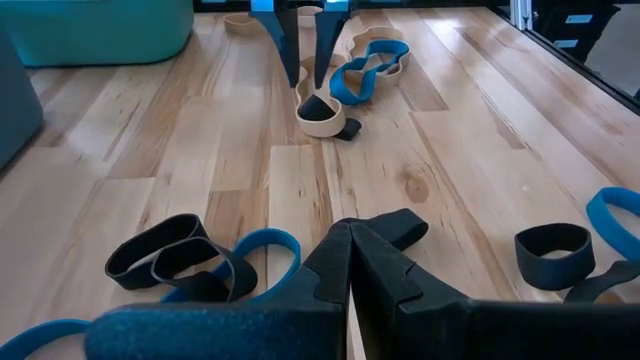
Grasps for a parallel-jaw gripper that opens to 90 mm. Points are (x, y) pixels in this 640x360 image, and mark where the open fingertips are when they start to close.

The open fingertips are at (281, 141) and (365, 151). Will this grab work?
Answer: No

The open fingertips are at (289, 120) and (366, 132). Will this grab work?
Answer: Yes

